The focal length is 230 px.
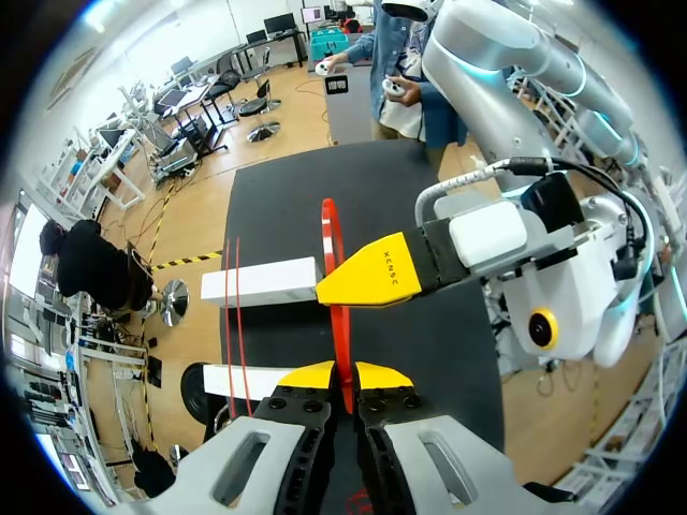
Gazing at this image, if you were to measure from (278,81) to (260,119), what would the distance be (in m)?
1.519

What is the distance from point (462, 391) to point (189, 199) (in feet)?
8.089

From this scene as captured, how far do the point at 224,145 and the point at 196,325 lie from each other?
1.895 m

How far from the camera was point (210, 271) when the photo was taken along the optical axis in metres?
1.461

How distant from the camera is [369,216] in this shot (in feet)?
2.015

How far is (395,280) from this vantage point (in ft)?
0.297

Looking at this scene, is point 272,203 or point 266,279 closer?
point 266,279

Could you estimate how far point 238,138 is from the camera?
205.6 cm

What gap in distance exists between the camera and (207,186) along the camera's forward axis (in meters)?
1.806

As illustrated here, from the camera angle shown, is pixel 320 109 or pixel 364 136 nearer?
pixel 364 136

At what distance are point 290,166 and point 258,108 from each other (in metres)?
1.590

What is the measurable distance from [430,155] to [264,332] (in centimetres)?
78.5

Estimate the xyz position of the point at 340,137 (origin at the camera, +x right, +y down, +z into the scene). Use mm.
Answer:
(-66, -1067, 1690)

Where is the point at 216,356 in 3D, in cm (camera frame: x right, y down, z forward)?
(-87.3, 60.4, 123.0)

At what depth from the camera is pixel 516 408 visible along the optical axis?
948mm

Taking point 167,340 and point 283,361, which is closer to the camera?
point 283,361

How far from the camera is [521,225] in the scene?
0.231ft

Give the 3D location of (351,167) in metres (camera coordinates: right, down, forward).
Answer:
(0.009, -0.315, 0.687)

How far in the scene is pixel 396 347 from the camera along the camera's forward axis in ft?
1.593

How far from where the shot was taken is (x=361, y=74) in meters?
1.163

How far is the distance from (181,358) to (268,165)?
4.847 ft

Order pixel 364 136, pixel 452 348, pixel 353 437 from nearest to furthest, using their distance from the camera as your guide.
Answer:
pixel 353 437
pixel 452 348
pixel 364 136

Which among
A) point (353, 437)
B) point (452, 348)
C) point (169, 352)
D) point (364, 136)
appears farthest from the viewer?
point (364, 136)
